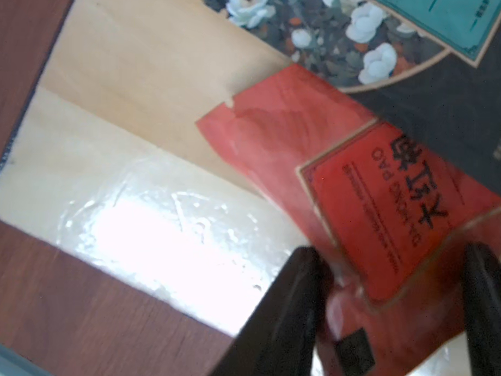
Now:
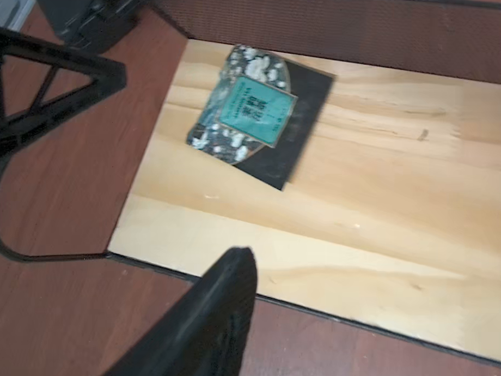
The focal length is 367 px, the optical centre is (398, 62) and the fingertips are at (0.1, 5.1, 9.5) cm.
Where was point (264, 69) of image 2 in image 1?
out of view
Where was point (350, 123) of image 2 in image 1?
out of view
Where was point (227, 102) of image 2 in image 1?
out of view
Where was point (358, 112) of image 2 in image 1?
out of view
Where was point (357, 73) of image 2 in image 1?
out of view
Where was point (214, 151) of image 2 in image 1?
[291, 43]
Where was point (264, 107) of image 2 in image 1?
out of view
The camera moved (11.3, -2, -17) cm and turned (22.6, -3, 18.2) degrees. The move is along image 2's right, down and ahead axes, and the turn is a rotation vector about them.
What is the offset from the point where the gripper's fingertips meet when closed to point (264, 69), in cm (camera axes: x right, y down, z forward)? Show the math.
Match in image 1: out of view, so can't triangulate
Estimated depth ≈ 28.8 cm
Right of the camera = (x − centre x) × depth / focal length = (264 − 398) × 28.8 / 367 = -10.5 cm
Down from the camera = (y − centre y) × depth / focal length = (69 − 62) × 28.8 / 367 = 0.5 cm
Offset = (right, down, depth) − fingertips = (-10.5, 0.5, 28.8) − (0.1, 5.1, 9.5) = (-10.6, -4.6, 19.3) cm
Between the fingers? no
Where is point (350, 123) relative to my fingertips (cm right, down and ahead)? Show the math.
Match in image 1: out of view, so can't triangulate
Estimated depth ≈ 26.7 cm
Right of the camera ≈ -3.5 cm
Down from the camera ≈ 4.1 cm
Offset = (right, down, depth) − fingertips = (-3.5, 4.1, 26.7) − (0.1, 5.1, 9.5) = (-3.6, -1.0, 17.2) cm
Between the fingers? no
